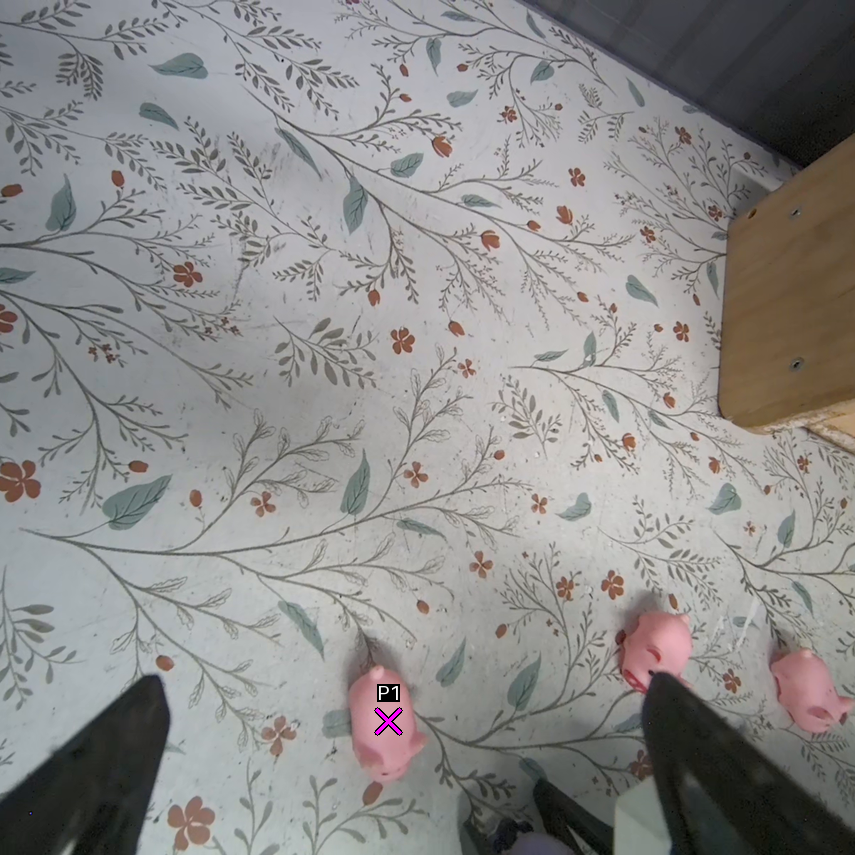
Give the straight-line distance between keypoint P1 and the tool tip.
149 mm
